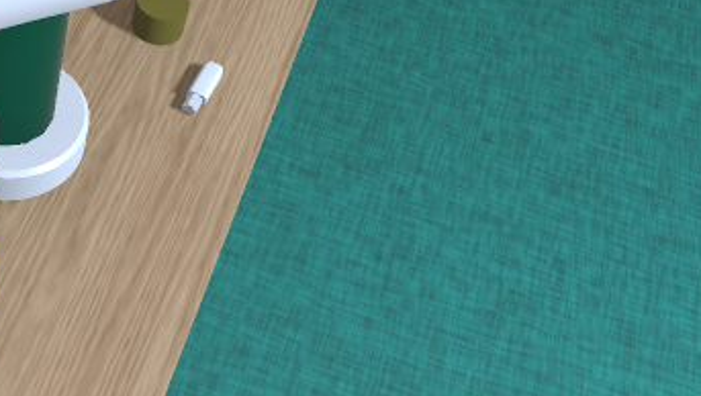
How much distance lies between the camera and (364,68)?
7.135ft

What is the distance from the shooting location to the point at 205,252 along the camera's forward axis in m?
1.06

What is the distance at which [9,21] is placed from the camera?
907 millimetres

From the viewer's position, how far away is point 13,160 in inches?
40.26

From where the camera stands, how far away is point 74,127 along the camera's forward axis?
1057 millimetres
